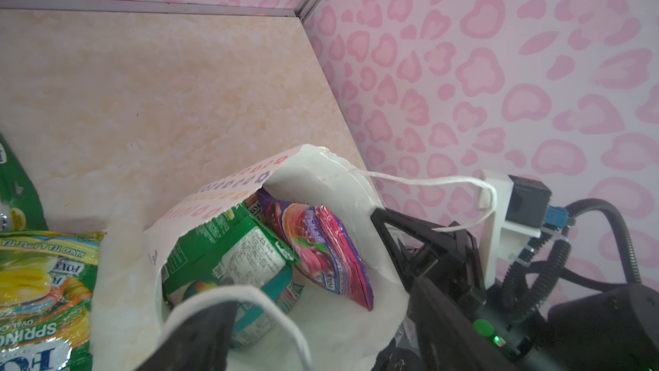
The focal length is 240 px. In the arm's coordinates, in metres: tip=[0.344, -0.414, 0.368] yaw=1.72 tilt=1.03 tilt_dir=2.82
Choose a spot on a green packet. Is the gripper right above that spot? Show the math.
Green packet: pixel (232, 249)
Spot straight below the gripper: (174, 274)
Offset right in the image ≈ 0.026 m
Offset up in the image ≈ 0.025 m
Image right, in the arm's axes = (cos(yaw), sin(yaw)) = (cos(1.72), sin(1.72)) = (-0.149, 0.989)
Image up, in the arm's axes = (-sin(yaw), cos(yaw)) = (-0.989, -0.149)
Move = offset right × image right + offset up × image up = 0.026 × (-0.149, 0.989) + 0.025 × (-0.989, -0.149) = (-0.029, 0.022) m
Goal = tip + move = (0.344, -0.414) + (-0.029, 0.022) = (0.315, -0.392) m
Length of the move = √((-0.029)² + 0.022²) = 0.036 m
Lined up (within 0.02 m)? 0.036 ≥ 0.02, so no
